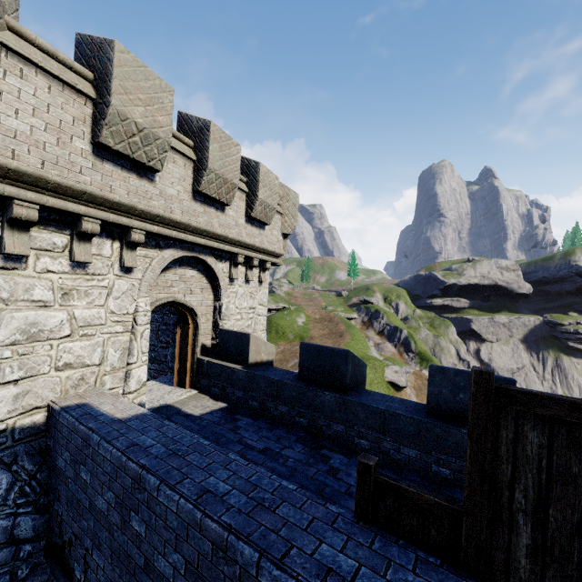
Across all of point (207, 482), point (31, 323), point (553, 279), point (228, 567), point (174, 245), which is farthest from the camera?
point (553, 279)

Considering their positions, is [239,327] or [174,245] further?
[239,327]

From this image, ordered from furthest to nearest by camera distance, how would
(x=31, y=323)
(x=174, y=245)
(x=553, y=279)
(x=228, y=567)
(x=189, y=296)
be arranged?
(x=553, y=279), (x=189, y=296), (x=174, y=245), (x=31, y=323), (x=228, y=567)

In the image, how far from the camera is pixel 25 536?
4762mm

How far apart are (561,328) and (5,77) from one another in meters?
84.5

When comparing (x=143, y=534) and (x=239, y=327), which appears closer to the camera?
(x=143, y=534)

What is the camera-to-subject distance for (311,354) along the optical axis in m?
7.15

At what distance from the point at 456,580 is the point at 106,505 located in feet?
13.8

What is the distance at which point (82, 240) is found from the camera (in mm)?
5609

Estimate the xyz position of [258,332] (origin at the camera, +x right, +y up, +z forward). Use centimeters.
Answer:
(-135, -173, 1216)

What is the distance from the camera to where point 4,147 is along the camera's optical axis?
424 centimetres

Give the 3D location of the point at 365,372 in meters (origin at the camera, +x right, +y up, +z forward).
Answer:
(1.91, -2.10, 7.50)

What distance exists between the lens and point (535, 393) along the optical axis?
2238mm

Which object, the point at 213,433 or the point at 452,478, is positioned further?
the point at 213,433

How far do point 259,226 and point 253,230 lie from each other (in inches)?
18.8

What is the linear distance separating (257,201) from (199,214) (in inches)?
96.4

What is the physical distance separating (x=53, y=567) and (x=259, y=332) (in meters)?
8.37

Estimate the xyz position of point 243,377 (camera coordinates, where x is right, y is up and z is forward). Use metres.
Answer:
(-1.32, -2.39, 8.02)

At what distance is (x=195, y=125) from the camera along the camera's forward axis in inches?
302

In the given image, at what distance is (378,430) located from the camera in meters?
5.89

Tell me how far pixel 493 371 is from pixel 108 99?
6889mm

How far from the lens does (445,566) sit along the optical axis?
8.15 feet

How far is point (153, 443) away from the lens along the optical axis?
13.5 feet
